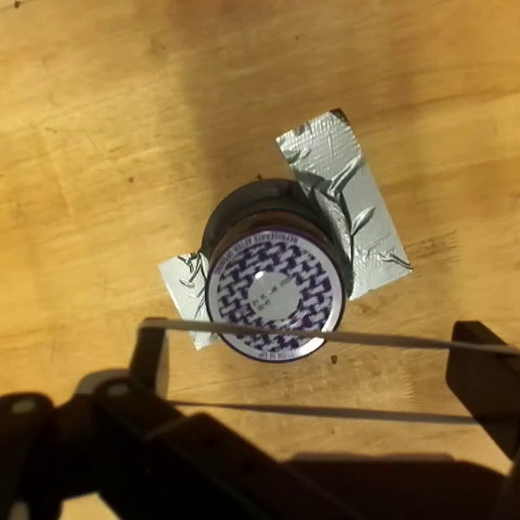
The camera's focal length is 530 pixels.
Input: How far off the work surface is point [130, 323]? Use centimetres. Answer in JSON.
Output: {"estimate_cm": 0.0}
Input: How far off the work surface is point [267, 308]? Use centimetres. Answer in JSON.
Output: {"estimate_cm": 13.2}
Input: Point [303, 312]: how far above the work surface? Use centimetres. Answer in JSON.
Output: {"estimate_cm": 13.2}
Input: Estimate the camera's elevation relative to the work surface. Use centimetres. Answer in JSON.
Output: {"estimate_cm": 38.1}
